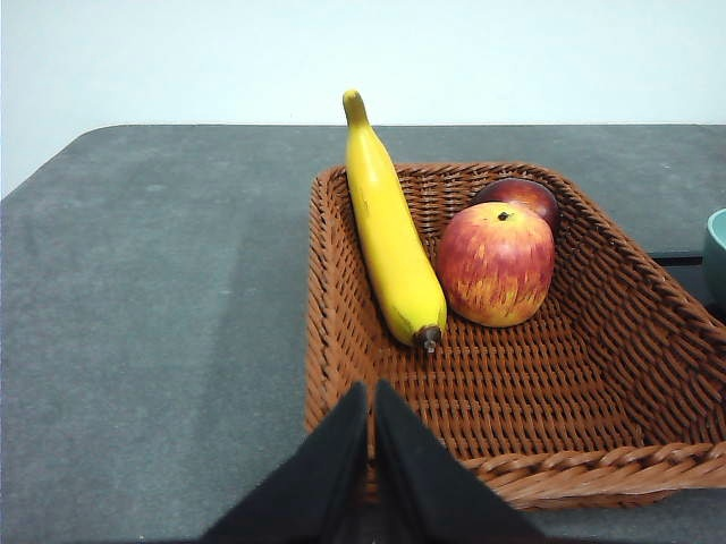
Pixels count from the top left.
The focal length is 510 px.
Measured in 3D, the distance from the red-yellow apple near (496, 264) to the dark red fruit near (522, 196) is 85 millimeters.
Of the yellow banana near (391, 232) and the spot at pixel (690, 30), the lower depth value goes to the yellow banana near (391, 232).
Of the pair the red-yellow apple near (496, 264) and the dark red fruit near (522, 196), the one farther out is the dark red fruit.
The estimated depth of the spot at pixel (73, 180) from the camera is 534 millimeters.
